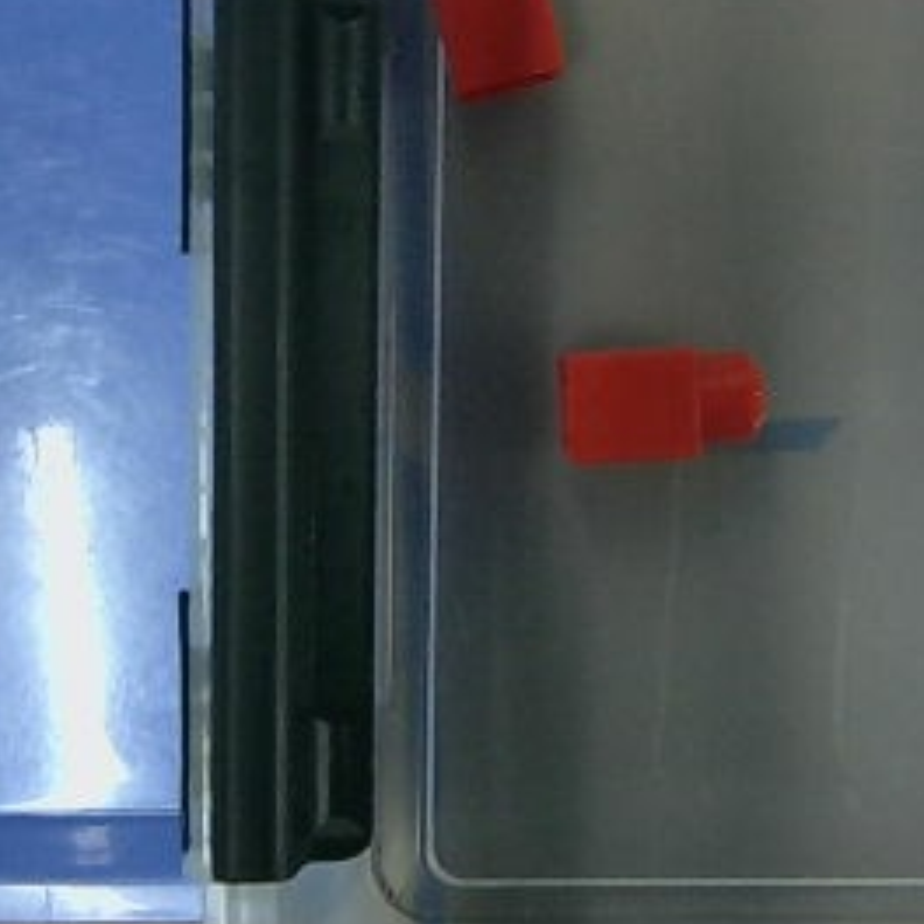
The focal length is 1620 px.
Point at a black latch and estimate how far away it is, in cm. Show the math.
Position in the image: (299, 33)
Endpoints: (213, 421), (377, 422)
Span in the image = √((377 - 213)² + (422 - 421)²) = 164 px
Physical span ≈ 3.2 cm
Depth = focal length · physical span / span in the image = 1620 · 3.2 / 164 = 31.6 cm
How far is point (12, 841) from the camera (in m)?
0.48
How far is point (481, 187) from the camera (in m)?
0.48
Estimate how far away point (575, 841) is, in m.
0.50
